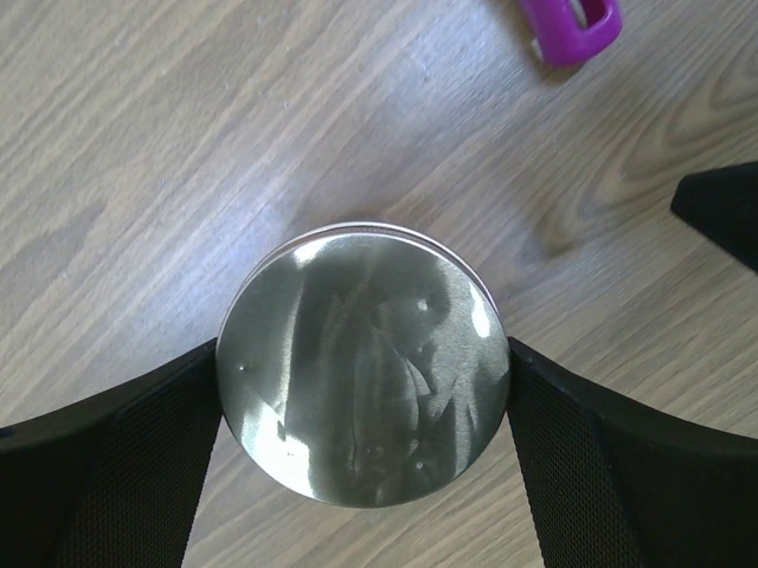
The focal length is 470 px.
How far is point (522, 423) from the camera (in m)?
0.126
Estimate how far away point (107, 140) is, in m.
0.177
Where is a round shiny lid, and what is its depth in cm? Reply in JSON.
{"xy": [361, 355], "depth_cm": 12.1}
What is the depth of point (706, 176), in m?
0.106
